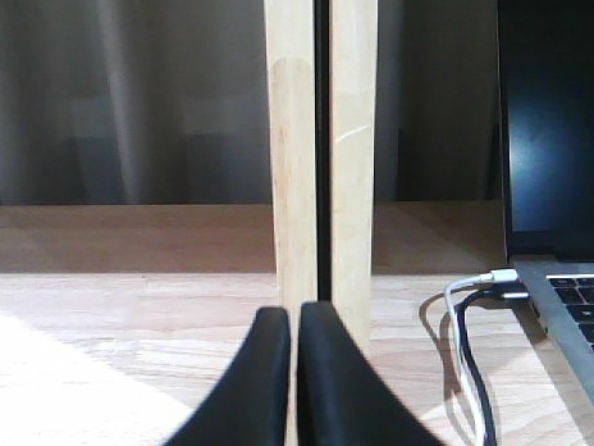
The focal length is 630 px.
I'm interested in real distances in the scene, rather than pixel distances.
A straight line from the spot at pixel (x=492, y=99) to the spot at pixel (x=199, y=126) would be 29.5 centimetres long.
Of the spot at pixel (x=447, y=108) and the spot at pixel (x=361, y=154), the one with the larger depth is the spot at pixel (x=447, y=108).
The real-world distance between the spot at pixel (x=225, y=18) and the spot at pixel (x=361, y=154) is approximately 39.7 centimetres.
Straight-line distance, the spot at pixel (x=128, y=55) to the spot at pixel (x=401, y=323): 38.0 centimetres.
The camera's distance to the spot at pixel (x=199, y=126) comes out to 64.9 centimetres.
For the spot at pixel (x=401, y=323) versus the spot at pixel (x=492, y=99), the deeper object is the spot at pixel (x=492, y=99).
